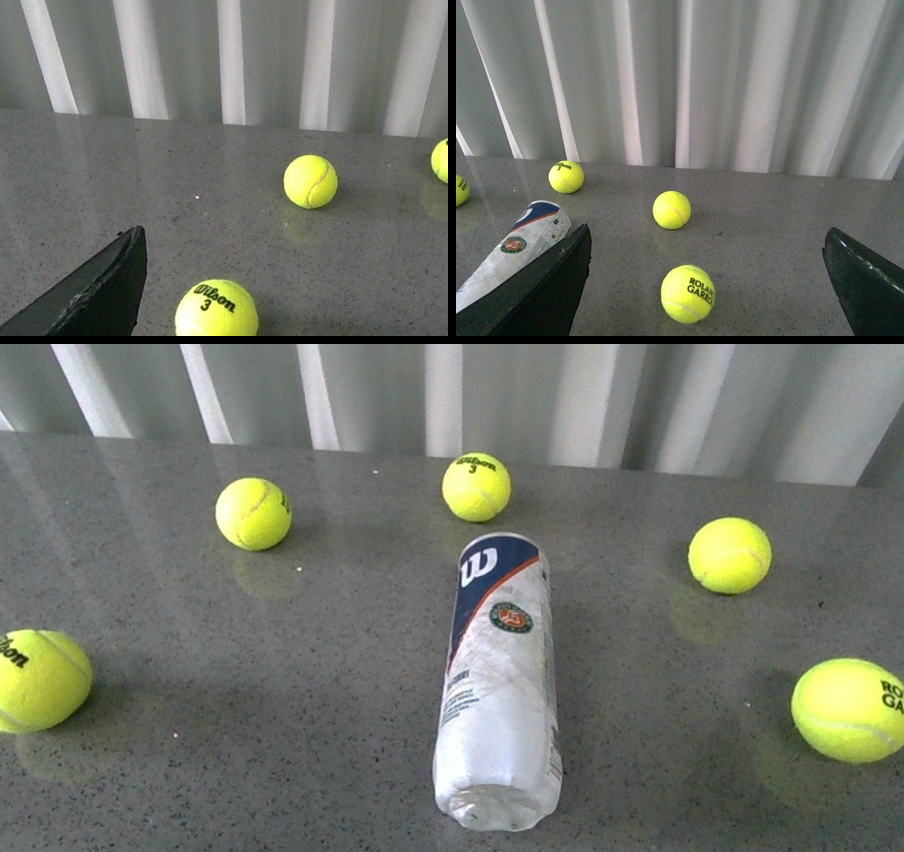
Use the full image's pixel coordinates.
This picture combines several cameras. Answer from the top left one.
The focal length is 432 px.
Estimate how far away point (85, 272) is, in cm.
8.0
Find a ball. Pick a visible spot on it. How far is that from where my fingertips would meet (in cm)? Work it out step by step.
Where the fingertips would meet: pixel (317, 245), depth ≈ 10.2 cm
Ball: pixel (216, 323), depth ≈ 32.7 cm
Ahead = object depth - fingertip depth = 32.7 - 10.2 = 22.5 cm
Right of the fingertips ≈ -5.7 cm
Down from the fingertips ≈ 10.7 cm
Total distance = √(ahead² + right² + down²) = √(22.5² + (-5.7)² + 10.7²) = 25.6 cm
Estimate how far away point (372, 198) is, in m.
0.566
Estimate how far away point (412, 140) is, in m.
0.711
